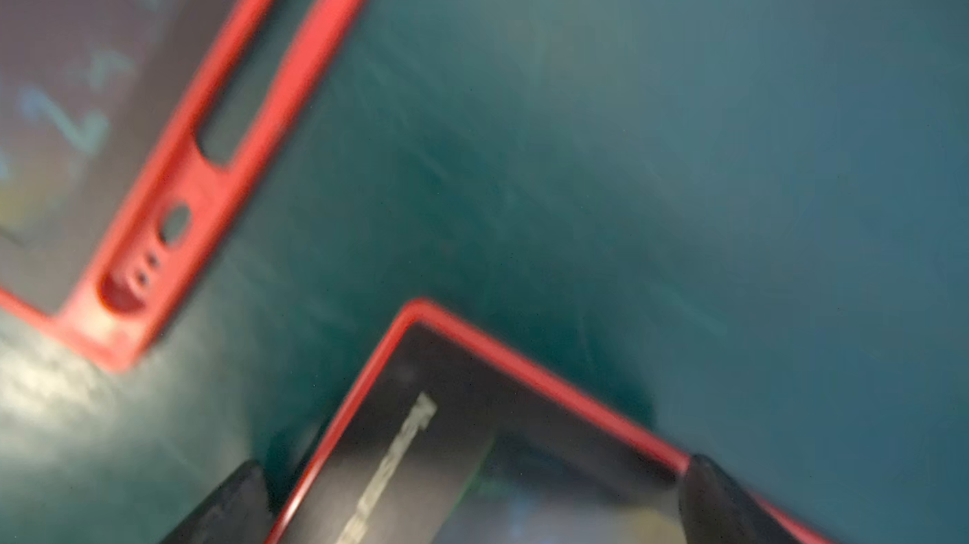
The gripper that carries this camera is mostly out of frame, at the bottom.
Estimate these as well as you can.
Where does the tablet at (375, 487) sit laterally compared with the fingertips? Left by 1.8 centimeters.
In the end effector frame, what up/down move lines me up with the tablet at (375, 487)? Up by 0.4 centimeters.
